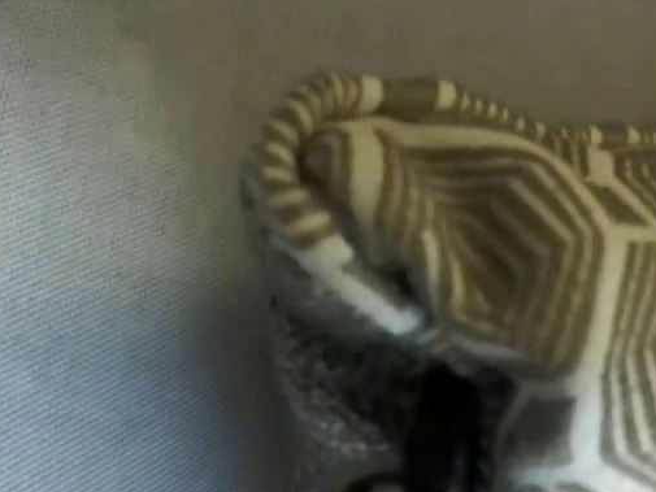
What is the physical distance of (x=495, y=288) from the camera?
0.152 m

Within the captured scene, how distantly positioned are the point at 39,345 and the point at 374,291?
0.099m

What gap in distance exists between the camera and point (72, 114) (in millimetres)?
242

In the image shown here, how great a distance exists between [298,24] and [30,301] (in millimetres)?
110

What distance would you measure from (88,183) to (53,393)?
0.050 m

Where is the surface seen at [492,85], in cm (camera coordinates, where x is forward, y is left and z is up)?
(33.0, -5.7, 5.6)

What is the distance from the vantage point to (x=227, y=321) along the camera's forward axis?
0.254 m

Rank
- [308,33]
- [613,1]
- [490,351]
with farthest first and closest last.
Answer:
1. [613,1]
2. [308,33]
3. [490,351]

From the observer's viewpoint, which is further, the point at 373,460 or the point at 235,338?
the point at 235,338

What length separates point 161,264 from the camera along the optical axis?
247 mm

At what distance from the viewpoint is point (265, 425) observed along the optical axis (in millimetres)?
253

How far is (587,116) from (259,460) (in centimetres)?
19.2

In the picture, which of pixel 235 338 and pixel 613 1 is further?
pixel 613 1

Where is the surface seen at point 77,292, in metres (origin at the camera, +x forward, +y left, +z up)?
(0.232, 0.055, -0.011)

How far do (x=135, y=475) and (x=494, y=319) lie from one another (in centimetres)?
11.5

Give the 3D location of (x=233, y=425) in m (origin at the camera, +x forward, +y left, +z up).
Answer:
(0.247, 0.023, -0.045)

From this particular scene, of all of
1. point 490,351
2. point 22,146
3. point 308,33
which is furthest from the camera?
point 308,33

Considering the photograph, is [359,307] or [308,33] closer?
[359,307]

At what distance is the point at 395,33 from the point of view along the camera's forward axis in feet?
1.008

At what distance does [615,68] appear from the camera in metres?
0.380

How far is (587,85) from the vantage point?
14.35 inches

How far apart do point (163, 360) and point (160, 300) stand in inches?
0.57

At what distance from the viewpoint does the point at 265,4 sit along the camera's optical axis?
27.9 centimetres
